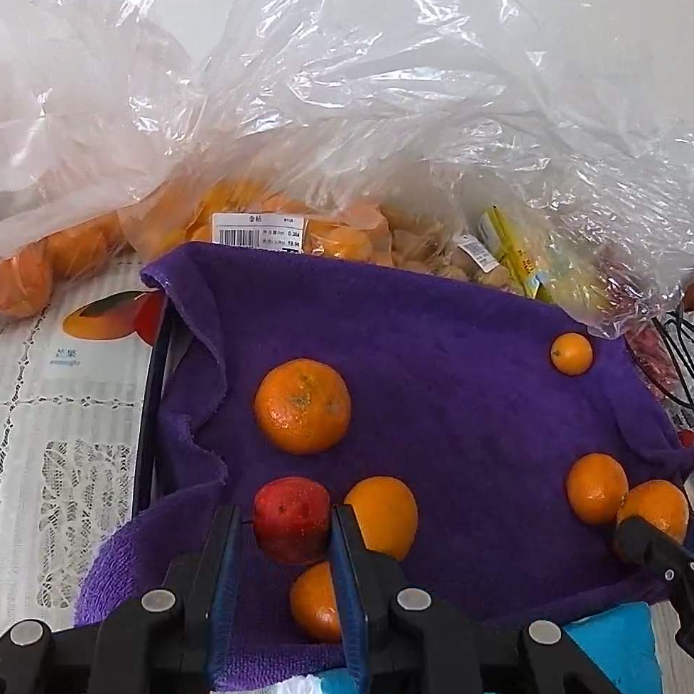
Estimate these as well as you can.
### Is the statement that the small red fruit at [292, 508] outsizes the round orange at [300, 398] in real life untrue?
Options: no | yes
yes

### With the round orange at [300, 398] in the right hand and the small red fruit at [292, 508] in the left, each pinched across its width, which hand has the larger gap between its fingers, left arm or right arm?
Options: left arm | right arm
right arm

